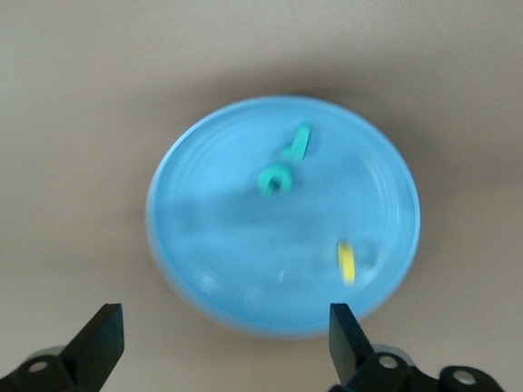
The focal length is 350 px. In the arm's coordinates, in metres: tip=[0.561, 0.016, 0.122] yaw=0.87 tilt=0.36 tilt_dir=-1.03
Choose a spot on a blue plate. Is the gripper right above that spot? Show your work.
Blue plate: at (219, 248)
Where the gripper would land: (254, 196)
Offset right in the image ≈ -0.029 m
Offset up in the image ≈ -0.048 m
Image right, in the arm's axes = (cos(yaw), sin(yaw)) = (cos(0.87), sin(0.87)) = (0.645, 0.764)
Image up, in the arm's axes = (-sin(yaw), cos(yaw)) = (-0.764, 0.645)
Move = offset right × image right + offset up × image up = -0.029 × (0.645, 0.764) + (-0.048) × (-0.764, 0.645) = (0.018, -0.053) m
Target = tip + move = (0.561, 0.016) + (0.018, -0.053) = (0.579, -0.037) m
Length of the move = √(0.018² + (-0.053)²) = 0.056 m
Lined up (within 0.02 m)? 0.056 ≥ 0.02, so no
